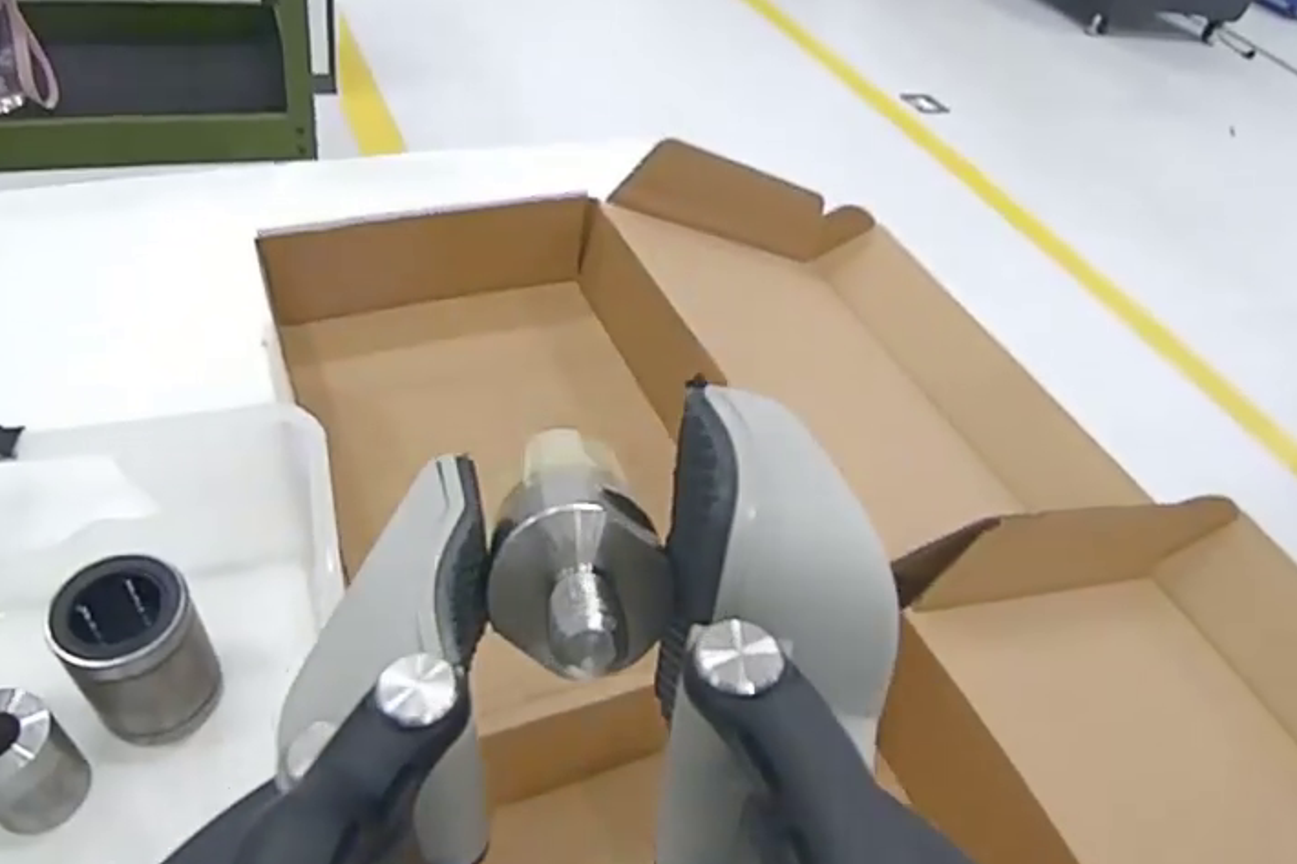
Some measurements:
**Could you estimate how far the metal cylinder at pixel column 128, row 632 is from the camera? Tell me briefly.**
The depth is 0.359 m.

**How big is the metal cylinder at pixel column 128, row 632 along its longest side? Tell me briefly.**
That's around 0.080 m.

